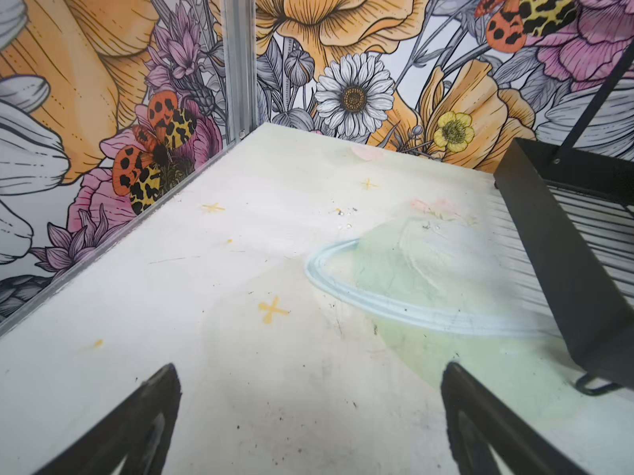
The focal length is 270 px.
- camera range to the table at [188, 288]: 209 millimetres.
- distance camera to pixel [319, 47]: 407 millimetres.
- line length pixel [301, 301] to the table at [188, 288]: 89 millimetres.
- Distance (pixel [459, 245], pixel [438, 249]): 28 millimetres.
